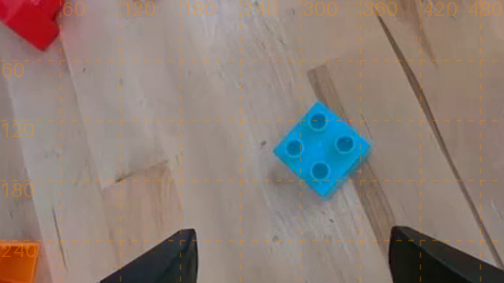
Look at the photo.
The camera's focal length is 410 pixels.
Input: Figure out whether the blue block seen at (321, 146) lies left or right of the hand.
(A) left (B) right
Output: (B) right
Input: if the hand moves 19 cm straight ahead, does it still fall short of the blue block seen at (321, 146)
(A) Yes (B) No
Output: (B) No
